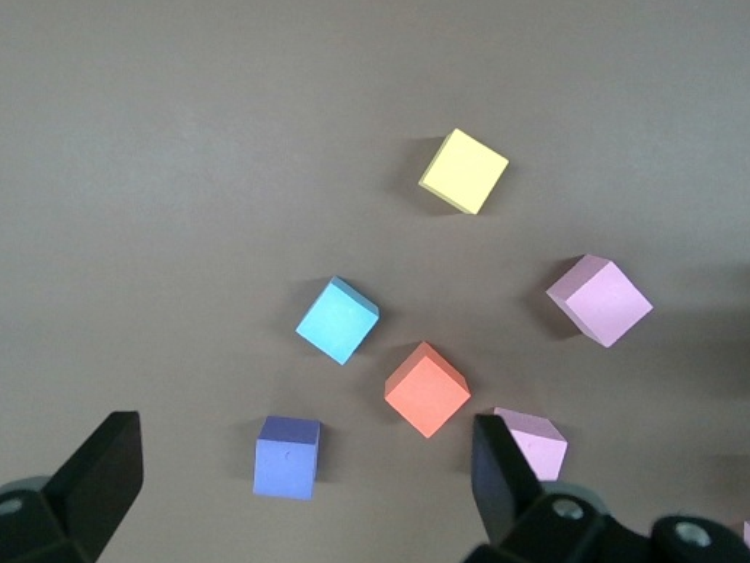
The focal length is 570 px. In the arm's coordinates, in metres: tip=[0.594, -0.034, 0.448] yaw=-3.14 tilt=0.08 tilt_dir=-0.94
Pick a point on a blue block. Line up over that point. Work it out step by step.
Blue block: at (342, 314)
Going straight down, the gripper lands at: (353, 280)
Error right in the image ≈ -0.010 m
Error up in the image ≈ -0.028 m
Image right, in the arm's axes = (cos(yaw), sin(yaw)) = (cos(-3.14), sin(-3.14)) = (-1.000, -0.002)
Image up, in the arm's axes = (-sin(yaw), cos(yaw)) = (0.002, -1.000)
Move = error right * image right + error up * image up = -0.010 * (-1.000, -0.002) + (-0.028) * (0.002, -1.000) = (0.010, 0.028) m
Target = tip + move = (0.594, -0.034) + (0.010, 0.028) = (0.604, -0.006) m
Length of the move = sqrt(0.010^2 + 0.028^2) = 0.030 m
Lined up before the move (within 0.02 m)? 0.030 >= 0.02, so no
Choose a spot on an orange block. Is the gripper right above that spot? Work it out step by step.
Orange block: at (426, 390)
Going straight down, the gripper lands at: (353, 280)
Error right in the image ≈ 0.072 m
Error up in the image ≈ -0.104 m
Image right, in the arm's axes = (cos(yaw), sin(yaw)) = (cos(-3.14), sin(-3.14)) = (-1.000, -0.002)
Image up, in the arm's axes = (-sin(yaw), cos(yaw)) = (0.002, -1.000)
Move = error right * image right + error up * image up = 0.072 * (-1.000, -0.002) + (-0.104) * (0.002, -1.000) = (-0.072, 0.104) m
Target = tip + move = (0.594, -0.034) + (-0.072, 0.104) = (0.522, 0.070) m
Length of the move = sqrt((-0.072)^2 + 0.104^2) = 0.126 m
Lined up (within 0.02 m)? 0.126 >= 0.02, so no
